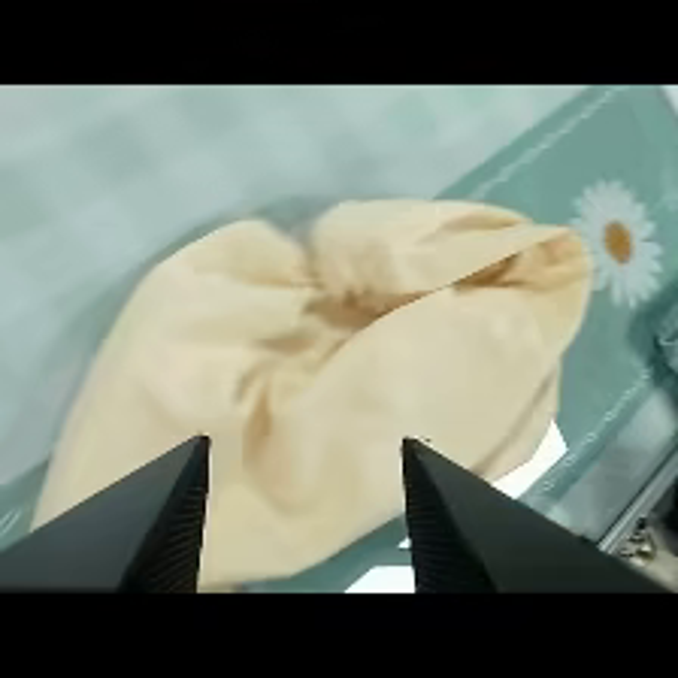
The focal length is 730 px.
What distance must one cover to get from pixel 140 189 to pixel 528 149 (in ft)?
1.156

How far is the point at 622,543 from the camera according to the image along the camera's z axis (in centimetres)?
62.2

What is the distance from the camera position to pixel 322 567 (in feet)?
1.577

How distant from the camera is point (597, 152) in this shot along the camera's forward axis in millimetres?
677

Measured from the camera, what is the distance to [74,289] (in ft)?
1.384

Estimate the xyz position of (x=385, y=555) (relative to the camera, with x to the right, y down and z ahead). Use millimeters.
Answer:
(49, 143, 508)

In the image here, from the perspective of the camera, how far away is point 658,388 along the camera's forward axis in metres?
0.680

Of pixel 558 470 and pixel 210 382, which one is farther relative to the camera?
pixel 558 470

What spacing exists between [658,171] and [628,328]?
174 mm

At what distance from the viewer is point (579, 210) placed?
0.655 m

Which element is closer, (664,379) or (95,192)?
(95,192)

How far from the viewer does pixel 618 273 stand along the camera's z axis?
2.202 feet

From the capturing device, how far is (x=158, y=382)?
1.275 ft

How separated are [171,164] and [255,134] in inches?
2.70

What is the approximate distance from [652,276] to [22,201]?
0.565 m

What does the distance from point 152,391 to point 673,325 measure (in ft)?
1.655

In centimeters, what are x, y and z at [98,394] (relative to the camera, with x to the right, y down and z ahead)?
(-11.6, 2.4, 38.8)

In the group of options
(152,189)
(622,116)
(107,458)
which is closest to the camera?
(107,458)

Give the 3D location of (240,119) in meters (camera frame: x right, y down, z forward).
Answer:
(-0.051, -0.157, 0.493)

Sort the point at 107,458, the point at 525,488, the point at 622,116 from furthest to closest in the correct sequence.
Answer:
the point at 622,116
the point at 525,488
the point at 107,458

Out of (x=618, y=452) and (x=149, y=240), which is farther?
(x=618, y=452)

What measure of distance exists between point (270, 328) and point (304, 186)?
0.444ft

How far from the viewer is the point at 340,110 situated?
53.6cm
